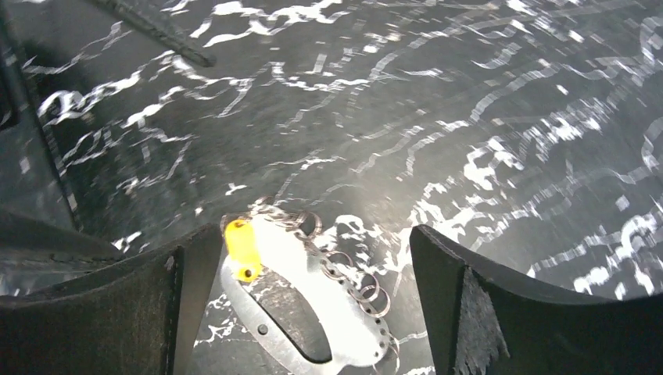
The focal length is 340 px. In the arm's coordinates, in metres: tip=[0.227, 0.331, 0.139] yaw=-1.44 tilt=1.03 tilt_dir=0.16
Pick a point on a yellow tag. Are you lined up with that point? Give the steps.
Yellow tag: at (240, 234)
Where the gripper would land, going straight down: (328, 237)
Offset right in the image ~ -0.069 m
Offset up in the image ~ 0.002 m
Image right, in the arm's axes = (cos(yaw), sin(yaw)) = (cos(-1.44), sin(-1.44)) = (0.130, -0.991)
Image up, in the arm's axes = (-sin(yaw), cos(yaw)) = (0.991, 0.130)
Move = offset right * image right + offset up * image up = -0.069 * (0.130, -0.991) + 0.002 * (0.991, 0.130) = (-0.007, 0.069) m
New position = tip + move = (0.227, 0.331) + (-0.007, 0.069) = (0.220, 0.400) m
Distance to move = sqrt((-0.007)**2 + 0.069**2) = 0.069 m
Lined up (within 0.02 m)? 0.069 >= 0.02, so no
